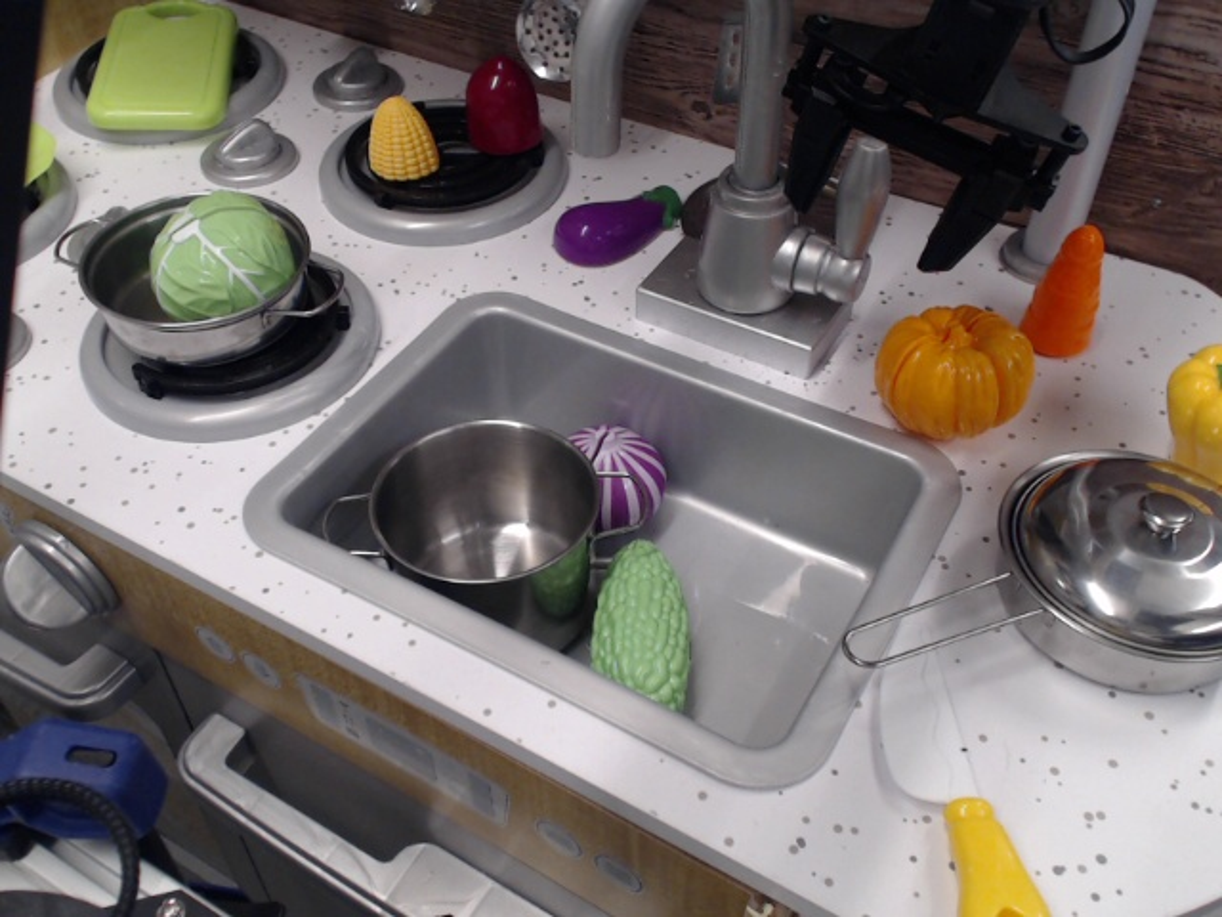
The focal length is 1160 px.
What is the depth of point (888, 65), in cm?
39.2
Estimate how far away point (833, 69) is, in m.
0.40
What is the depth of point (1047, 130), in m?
0.39
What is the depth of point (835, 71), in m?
0.40
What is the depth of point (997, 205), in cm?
40.3
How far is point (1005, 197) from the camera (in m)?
0.40
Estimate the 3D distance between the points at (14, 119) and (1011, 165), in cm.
34.3
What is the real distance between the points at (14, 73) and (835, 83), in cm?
32.6
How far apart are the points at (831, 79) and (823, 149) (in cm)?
2.4
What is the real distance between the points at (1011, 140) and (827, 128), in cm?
6.2
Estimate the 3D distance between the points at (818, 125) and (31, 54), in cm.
32.2
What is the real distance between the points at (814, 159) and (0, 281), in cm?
33.1
